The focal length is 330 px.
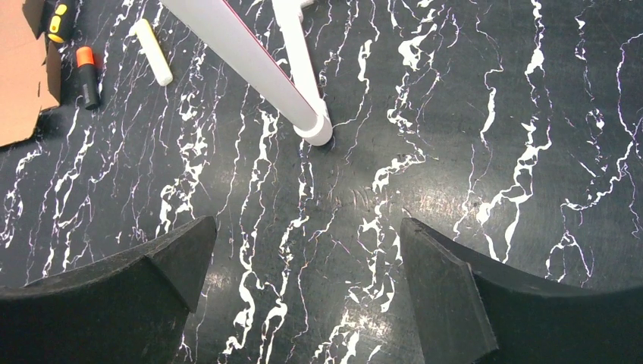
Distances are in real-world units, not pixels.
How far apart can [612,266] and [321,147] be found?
295 millimetres

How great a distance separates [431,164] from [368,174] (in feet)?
0.22

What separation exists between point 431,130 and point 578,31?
16.9cm

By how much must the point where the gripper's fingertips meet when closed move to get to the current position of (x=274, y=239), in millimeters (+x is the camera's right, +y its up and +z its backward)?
(-47, -45, -234)

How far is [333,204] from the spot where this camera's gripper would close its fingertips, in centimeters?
22.1

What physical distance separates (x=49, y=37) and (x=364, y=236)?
0.64 meters

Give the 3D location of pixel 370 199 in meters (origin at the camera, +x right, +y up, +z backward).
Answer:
(0.052, -0.015, -0.357)

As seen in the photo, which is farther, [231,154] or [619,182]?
[231,154]

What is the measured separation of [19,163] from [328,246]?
56.7 centimetres

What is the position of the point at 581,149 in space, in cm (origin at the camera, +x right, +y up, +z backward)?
(24.2, 3.4, -30.4)

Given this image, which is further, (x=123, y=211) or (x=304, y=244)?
(x=123, y=211)

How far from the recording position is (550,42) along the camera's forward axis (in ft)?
1.07

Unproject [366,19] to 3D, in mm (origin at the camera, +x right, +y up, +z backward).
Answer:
(54, 201, -396)

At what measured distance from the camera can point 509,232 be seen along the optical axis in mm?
310

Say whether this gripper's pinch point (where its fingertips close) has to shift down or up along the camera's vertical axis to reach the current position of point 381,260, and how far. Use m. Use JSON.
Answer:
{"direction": "down", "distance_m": 0.061}

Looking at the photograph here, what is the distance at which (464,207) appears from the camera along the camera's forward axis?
0.33 m

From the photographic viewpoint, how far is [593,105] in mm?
307

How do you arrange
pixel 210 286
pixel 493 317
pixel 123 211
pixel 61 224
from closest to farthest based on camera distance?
pixel 493 317, pixel 210 286, pixel 123 211, pixel 61 224

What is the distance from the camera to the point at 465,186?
32.9cm

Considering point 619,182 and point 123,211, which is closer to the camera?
point 619,182

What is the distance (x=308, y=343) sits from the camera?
351mm

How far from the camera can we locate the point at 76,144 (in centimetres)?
51.7

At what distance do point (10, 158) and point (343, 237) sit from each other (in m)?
0.61

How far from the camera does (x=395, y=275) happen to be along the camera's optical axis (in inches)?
13.21

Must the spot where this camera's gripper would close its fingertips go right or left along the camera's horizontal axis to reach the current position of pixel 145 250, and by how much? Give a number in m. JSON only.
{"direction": "left", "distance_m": 0.047}

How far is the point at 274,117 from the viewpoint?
41.2 centimetres

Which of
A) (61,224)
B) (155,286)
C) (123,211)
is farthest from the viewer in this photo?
(61,224)
